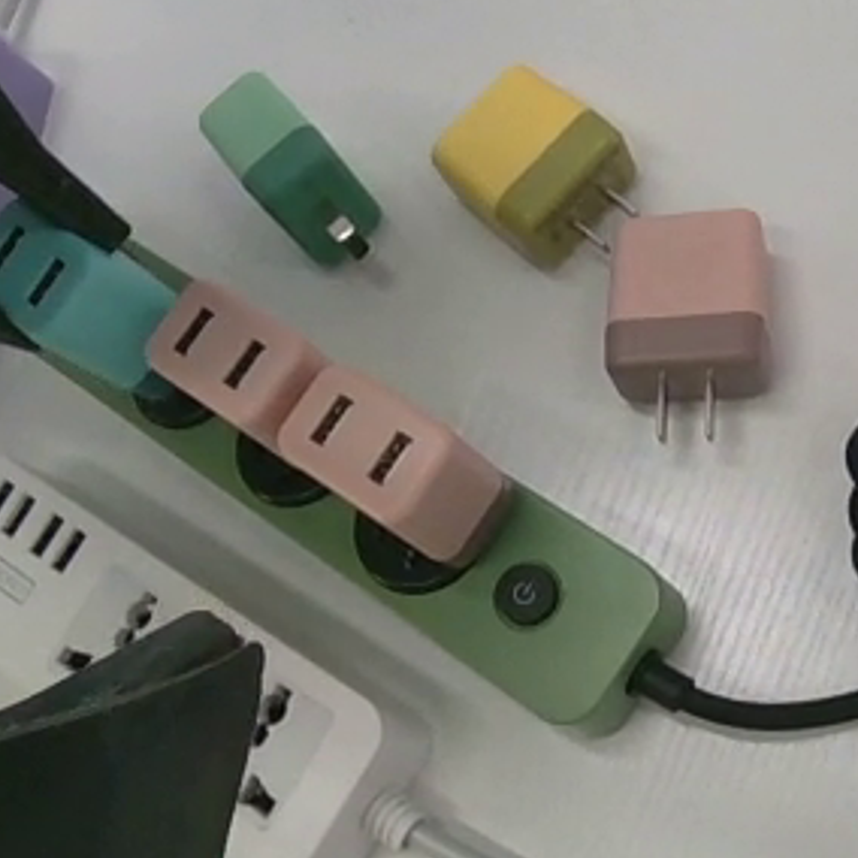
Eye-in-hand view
Question: Which way does the brown-pink plug at pixel (690, 273) travel if it's shoved outward, away from the photo's middle, left or right?
Answer: right

Question: A horizontal scan of the image sees the brown-pink plug at pixel (690, 273) before the green power strip. At which edge, left or right, does the scan finish?
Answer: left

Question: Wedging a spacer between the teal plug at pixel (255, 125) and the green power strip, should it be placed just left or right of the green power strip in the image?
Answer: left

